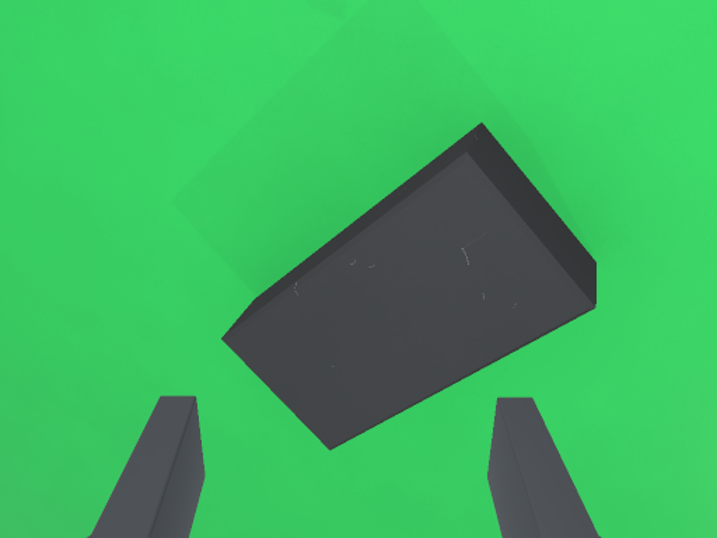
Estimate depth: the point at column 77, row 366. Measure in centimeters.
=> 27 cm.
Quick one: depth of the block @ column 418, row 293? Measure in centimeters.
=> 17 cm.
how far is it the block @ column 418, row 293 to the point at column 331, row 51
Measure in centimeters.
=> 7 cm.
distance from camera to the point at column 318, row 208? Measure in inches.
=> 8 in.
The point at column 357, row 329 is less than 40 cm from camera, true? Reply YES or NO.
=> YES.
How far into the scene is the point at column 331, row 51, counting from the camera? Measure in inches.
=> 7 in.
